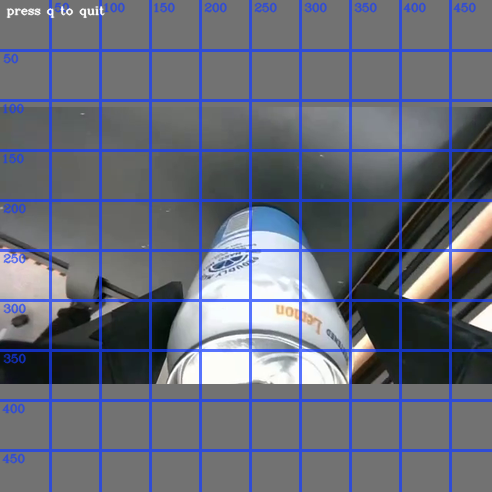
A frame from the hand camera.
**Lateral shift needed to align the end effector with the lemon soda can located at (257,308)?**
0.3 inches left.

